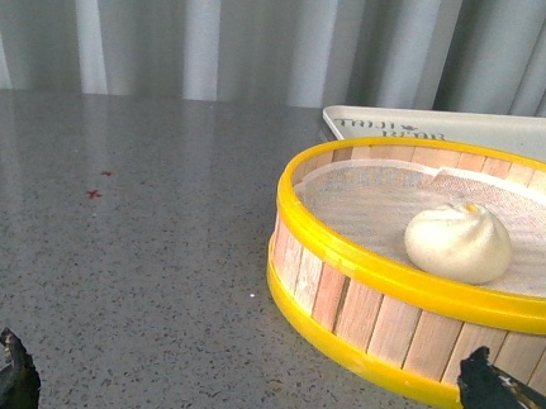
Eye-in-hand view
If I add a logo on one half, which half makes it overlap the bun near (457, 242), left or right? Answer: right
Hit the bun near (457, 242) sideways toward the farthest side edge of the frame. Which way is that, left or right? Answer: left
